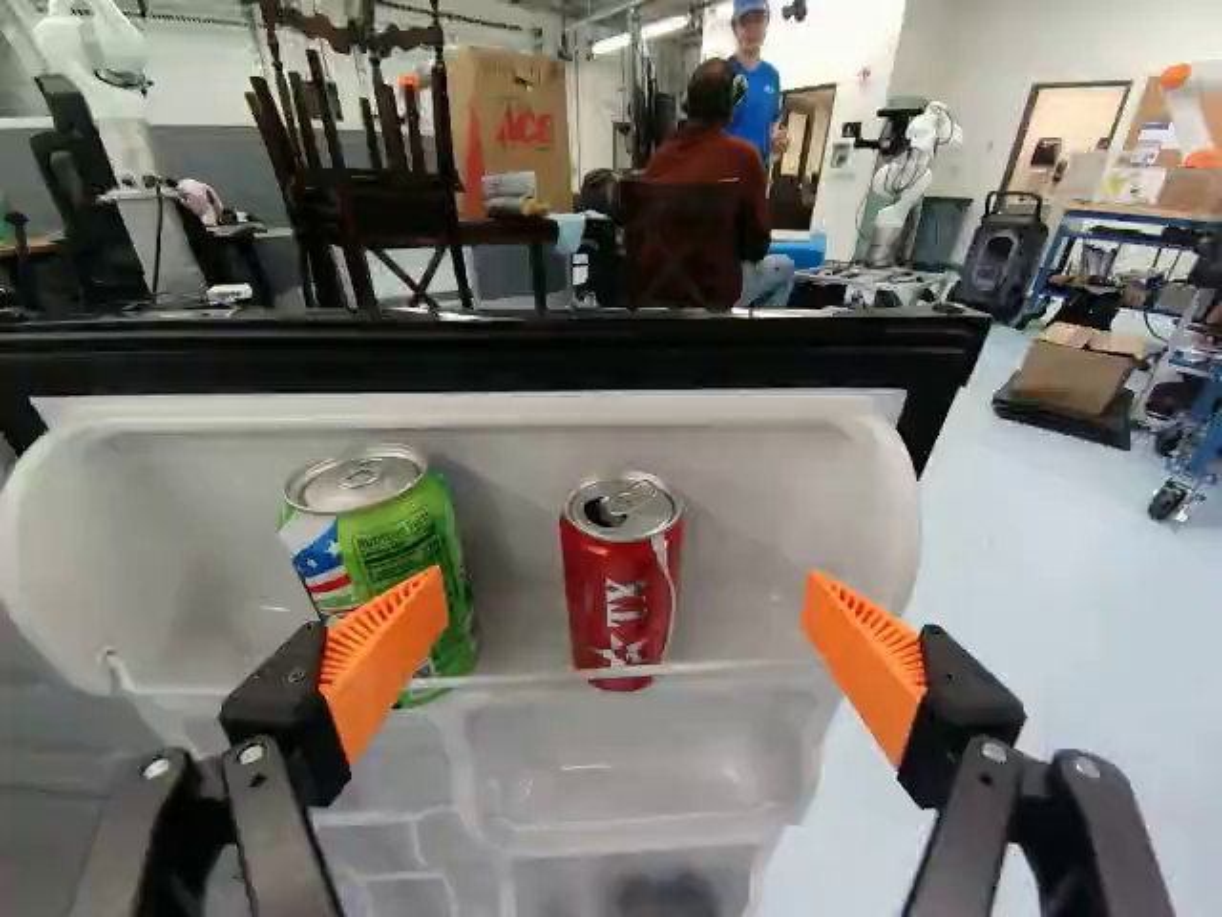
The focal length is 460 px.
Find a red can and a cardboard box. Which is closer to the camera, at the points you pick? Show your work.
Red can: pixel (621, 520), depth: about 19.8 cm
Cardboard box: pixel (1075, 367), depth: about 200.1 cm
Comparison: 19.8 < 200.1
Closer to the camera: red can
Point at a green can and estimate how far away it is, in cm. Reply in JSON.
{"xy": [367, 516], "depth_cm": 16.9}
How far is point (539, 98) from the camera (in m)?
2.027
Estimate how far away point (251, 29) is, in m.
5.075
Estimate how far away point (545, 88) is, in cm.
202.5
